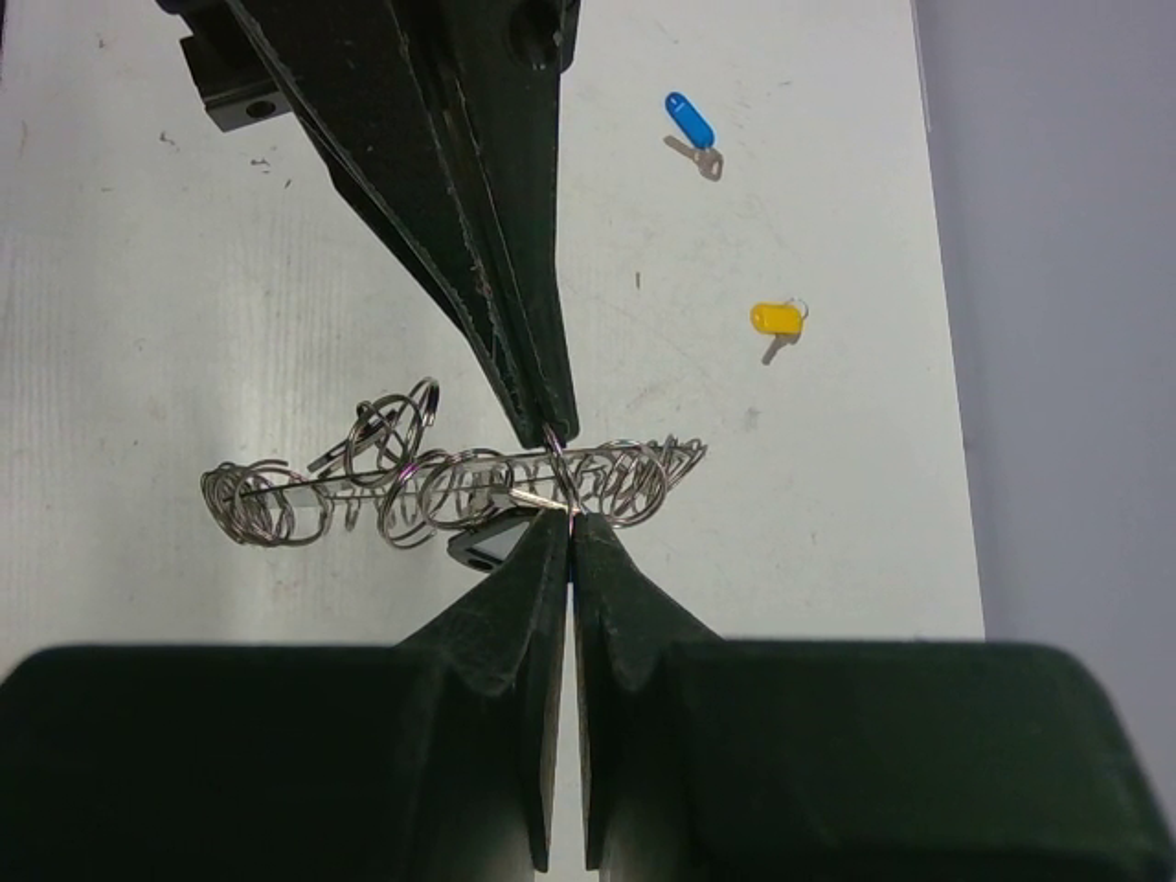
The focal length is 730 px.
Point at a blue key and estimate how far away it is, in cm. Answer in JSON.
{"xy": [695, 129], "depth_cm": 53.3}
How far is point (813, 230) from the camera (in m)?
0.588
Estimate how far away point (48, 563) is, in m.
0.303
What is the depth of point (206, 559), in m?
0.333
